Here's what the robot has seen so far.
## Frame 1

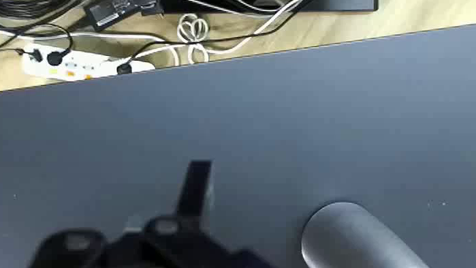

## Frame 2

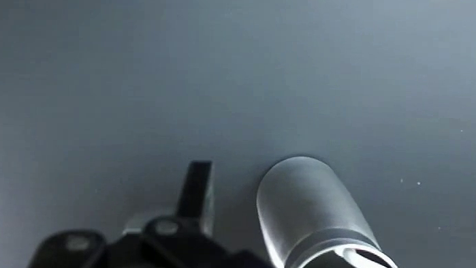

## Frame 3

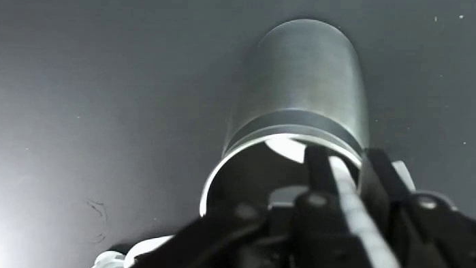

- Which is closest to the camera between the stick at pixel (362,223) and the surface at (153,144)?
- The stick at pixel (362,223) is closer.
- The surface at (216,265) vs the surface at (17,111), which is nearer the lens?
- I'd say the surface at (216,265).
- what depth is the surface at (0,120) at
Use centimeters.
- It's roughly 50.6 cm from the lens.
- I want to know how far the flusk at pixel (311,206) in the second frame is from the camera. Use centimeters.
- Roughly 40.5 cm from the viewpoint.
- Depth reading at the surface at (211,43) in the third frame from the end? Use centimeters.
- It's about 129.2 cm away.
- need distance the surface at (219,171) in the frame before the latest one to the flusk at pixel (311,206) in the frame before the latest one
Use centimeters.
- About 16.6 cm, straight-line.
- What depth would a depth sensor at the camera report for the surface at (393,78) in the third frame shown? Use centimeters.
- I'd say 43.2 cm.
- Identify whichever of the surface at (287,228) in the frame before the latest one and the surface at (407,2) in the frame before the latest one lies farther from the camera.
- That's the surface at (407,2) in the frame before the latest one.
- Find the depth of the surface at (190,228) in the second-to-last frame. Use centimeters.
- I'd say 11.7 cm.
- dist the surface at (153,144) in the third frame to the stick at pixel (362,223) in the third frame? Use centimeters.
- Somewhere around 38.5 cm.
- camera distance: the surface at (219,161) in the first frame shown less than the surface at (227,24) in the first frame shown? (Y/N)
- Y
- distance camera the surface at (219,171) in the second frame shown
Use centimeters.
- It's about 55.0 cm away.
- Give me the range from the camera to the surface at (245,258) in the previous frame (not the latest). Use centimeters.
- Around 9.7 cm.
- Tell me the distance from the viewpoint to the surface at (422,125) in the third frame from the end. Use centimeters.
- 58.5 cm.
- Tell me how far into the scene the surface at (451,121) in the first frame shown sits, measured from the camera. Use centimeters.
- Depth: 58.8 cm.
